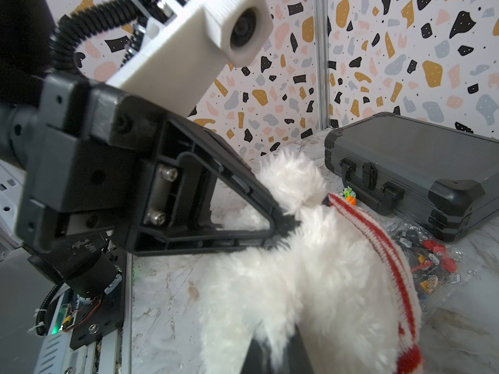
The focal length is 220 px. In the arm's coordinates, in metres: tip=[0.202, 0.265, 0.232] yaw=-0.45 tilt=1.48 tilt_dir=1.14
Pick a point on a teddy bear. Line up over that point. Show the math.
Teddy bear: at (324, 282)
Where the gripper would land: (273, 319)
Error right in the picture ≈ 0.022 m
Error up in the picture ≈ 0.003 m
Picture right, in the arm's axes = (cos(yaw), sin(yaw)) = (cos(-0.45), sin(-0.45)) = (0.900, -0.435)
Picture up, in the arm's axes = (-sin(yaw), cos(yaw)) = (0.435, 0.900)
Move = error right × picture right + error up × picture up = 0.022 × (0.900, -0.435) + 0.003 × (0.435, 0.900) = (0.021, -0.007) m
Target = tip + move = (0.202, 0.265) + (0.021, -0.007) = (0.223, 0.258) m
Length of the move = √(0.021² + (-0.007)²) = 0.022 m
Lined up before the move (within 0.02 m)? 0.022 ≥ 0.02, so no
